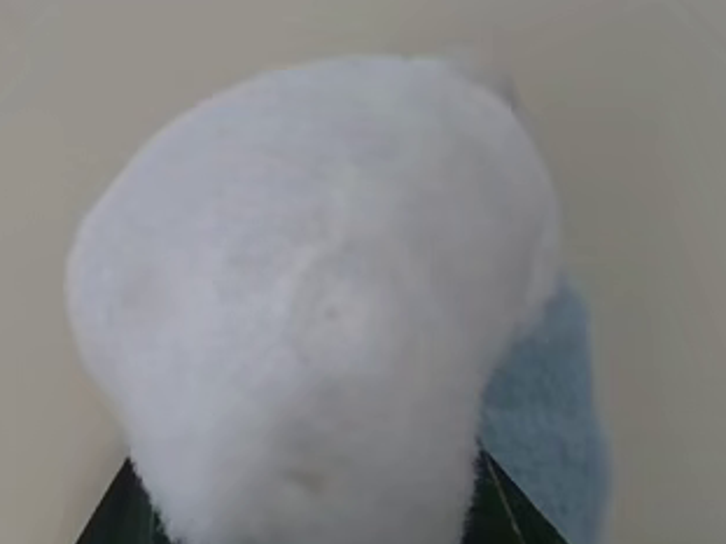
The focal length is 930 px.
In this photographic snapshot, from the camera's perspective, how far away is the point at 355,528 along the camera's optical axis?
0.06 m

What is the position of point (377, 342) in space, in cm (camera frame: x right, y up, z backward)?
(0.1, -0.5, -6.3)

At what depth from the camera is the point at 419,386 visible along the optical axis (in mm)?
64

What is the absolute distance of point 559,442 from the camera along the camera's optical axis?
0.12 metres

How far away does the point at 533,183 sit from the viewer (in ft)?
0.28

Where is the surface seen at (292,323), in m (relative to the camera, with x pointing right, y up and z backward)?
(-0.005, -0.004, -0.062)

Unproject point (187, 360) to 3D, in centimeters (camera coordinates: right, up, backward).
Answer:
(-1.2, -0.6, -6.3)

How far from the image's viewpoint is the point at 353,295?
0.209 feet

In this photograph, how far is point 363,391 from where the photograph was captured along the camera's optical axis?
0.203ft

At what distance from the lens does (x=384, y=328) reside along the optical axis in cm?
6.4

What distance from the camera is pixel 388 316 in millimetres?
64

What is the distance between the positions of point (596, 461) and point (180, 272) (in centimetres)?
8.1

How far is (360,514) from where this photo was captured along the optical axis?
61 mm
